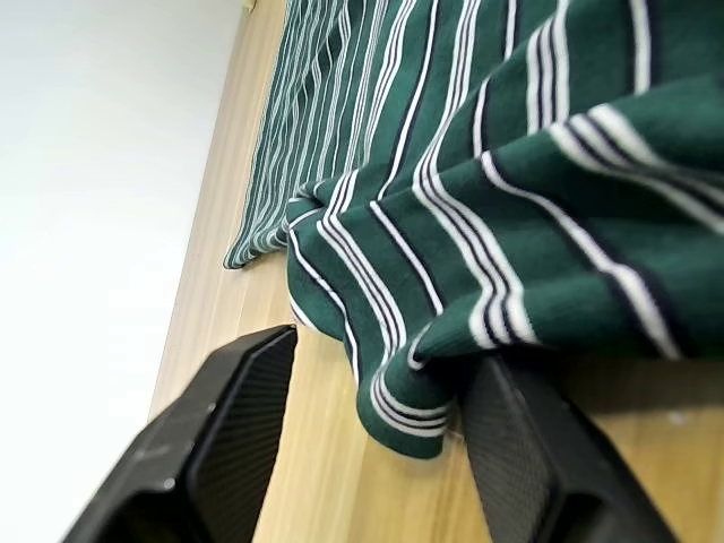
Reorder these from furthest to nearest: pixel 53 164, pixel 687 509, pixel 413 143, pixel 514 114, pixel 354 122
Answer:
pixel 53 164, pixel 354 122, pixel 413 143, pixel 514 114, pixel 687 509

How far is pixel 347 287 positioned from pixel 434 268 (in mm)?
38

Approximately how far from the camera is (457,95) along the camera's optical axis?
0.107m

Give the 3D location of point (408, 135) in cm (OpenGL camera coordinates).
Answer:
(1.5, 5.6, -12.0)

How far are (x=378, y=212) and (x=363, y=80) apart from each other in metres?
0.104

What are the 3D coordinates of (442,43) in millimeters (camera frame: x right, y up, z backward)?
(26, 86, -117)

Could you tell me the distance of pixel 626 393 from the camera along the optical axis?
0.069m

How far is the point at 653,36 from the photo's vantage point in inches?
2.42

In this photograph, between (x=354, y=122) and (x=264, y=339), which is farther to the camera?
(x=354, y=122)

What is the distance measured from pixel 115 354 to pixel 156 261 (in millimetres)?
182

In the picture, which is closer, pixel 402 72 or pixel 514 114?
pixel 514 114

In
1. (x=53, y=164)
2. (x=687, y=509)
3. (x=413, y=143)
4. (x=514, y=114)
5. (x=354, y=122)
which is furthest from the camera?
(x=53, y=164)

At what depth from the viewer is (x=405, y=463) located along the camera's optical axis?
4.23 inches

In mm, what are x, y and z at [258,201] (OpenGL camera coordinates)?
(-97, 84, -309)

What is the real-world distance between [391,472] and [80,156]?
739 mm

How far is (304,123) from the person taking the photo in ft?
0.793

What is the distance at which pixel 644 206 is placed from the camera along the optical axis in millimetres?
61

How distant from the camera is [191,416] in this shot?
2.31 inches

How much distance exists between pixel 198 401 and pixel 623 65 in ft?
0.335

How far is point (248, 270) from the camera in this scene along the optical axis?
1.005 ft

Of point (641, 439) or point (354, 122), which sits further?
point (354, 122)

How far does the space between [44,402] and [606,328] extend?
78.6cm

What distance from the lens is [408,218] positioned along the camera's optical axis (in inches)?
3.86
